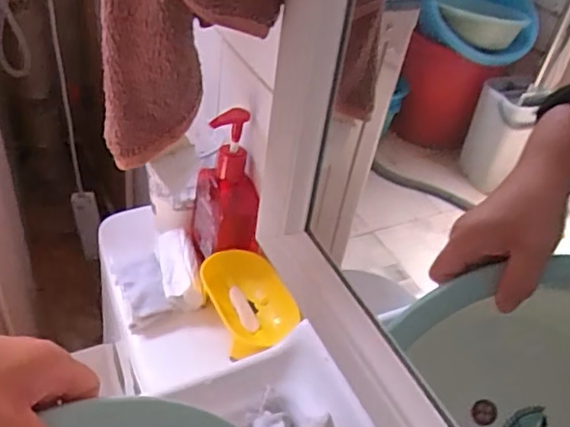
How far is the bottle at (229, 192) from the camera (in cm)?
75.5
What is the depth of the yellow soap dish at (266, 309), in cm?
71.9
